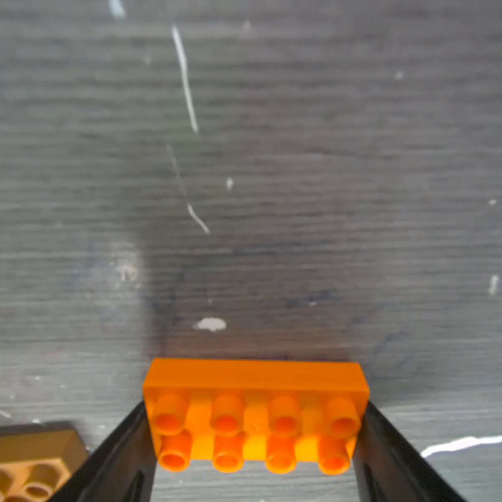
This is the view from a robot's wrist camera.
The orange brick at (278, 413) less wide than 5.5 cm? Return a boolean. true
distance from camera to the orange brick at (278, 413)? 7.8 cm
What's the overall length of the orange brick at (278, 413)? 5.9 cm
